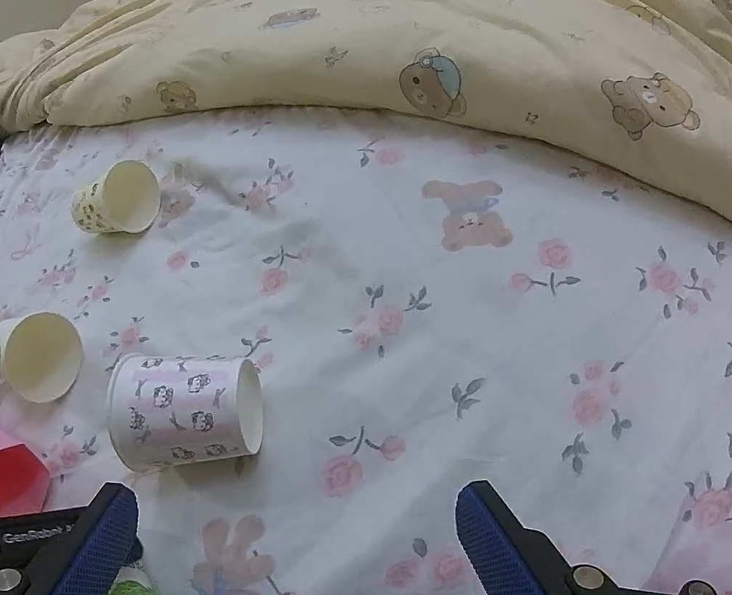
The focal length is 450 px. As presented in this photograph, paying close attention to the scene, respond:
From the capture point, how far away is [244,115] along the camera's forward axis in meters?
0.412

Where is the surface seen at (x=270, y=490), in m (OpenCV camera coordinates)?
(-0.051, 0.104, 0.221)

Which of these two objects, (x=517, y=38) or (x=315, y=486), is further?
(x=517, y=38)

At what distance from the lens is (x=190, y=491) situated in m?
0.228

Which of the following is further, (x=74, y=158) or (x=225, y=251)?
(x=74, y=158)

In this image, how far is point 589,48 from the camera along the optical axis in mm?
256

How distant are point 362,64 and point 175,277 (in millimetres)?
225

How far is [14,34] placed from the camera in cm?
94.5

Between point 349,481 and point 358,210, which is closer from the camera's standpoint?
point 349,481

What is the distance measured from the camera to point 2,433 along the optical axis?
0.233 metres

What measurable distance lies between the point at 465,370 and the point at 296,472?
0.347 feet

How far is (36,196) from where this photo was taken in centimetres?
46.8

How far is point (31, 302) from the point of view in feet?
1.189

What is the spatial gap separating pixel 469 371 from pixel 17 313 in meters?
0.433

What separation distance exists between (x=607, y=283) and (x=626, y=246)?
0.109ft

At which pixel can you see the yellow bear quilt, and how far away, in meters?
(459,31), 0.292 meters

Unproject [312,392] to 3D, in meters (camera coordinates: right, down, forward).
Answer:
(-0.030, 0.054, 0.249)

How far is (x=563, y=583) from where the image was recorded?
6.8 cm
